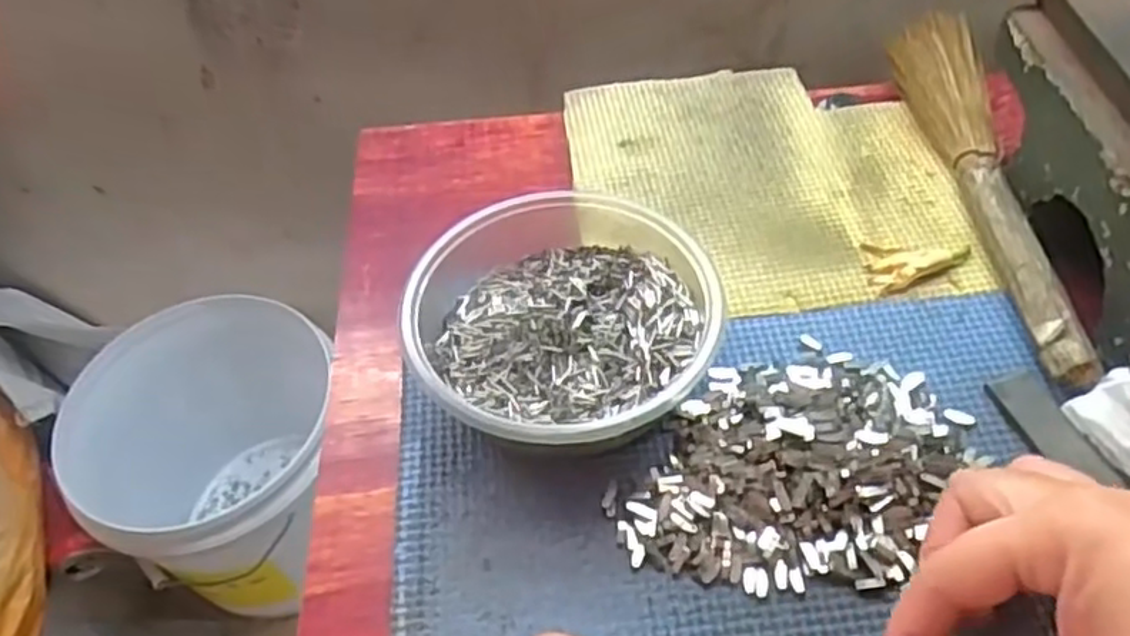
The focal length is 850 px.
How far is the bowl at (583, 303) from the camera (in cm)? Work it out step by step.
Edge pixels: (400, 319), (725, 319)
Real size ≈ 12.4 cm
Size in the image = 725 - 400 = 325 px
Distance = focal length × real size / size in the image = 850 × 12.4 / 325 = 32.4 cm
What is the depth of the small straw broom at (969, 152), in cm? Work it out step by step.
Edge pixels: (918, 21), (1062, 386)
Real size ≈ 17.8 cm
Size in the image = √((1062 - 918)² + (386 - 21)²) = 392 px
Distance = focal length × real size / size in the image = 850 × 17.8 / 392 = 38.6 cm
